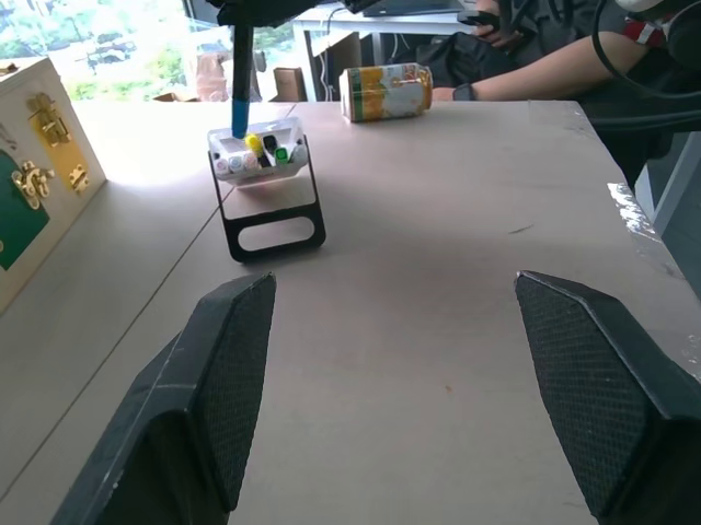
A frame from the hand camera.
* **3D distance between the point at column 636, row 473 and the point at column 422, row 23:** 1261mm.
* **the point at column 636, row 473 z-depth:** 62mm.
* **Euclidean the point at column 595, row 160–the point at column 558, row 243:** 152mm.
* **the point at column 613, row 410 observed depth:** 65mm.
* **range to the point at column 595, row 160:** 433mm.
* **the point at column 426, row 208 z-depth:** 388mm.
